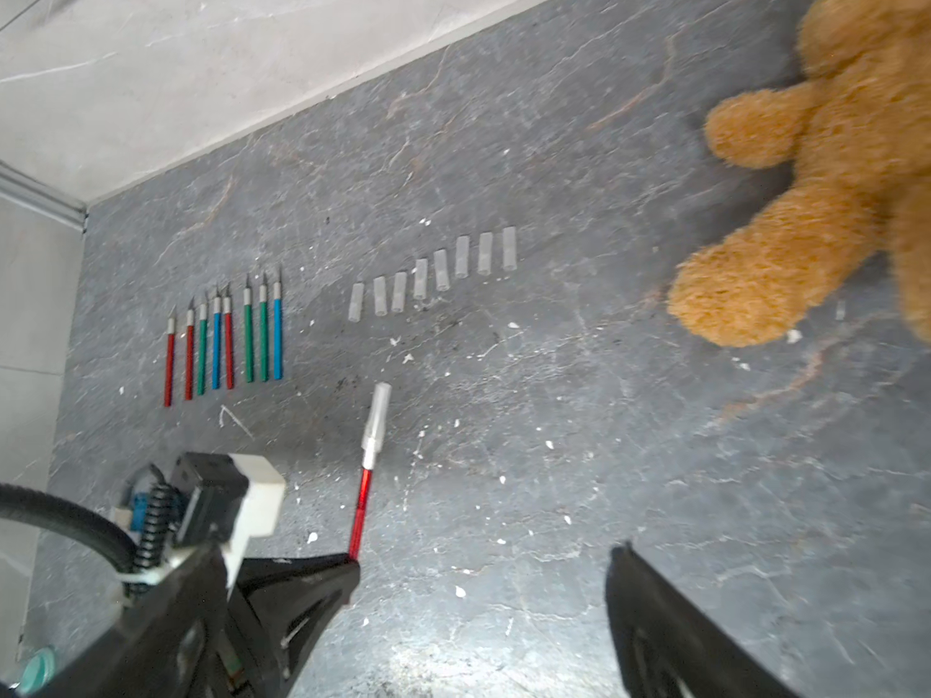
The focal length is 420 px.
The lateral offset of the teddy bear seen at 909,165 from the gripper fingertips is 29 cm right.
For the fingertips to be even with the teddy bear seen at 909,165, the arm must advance 20 cm.
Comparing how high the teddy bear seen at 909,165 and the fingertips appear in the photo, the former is higher.
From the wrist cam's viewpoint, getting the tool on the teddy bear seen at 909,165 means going up.
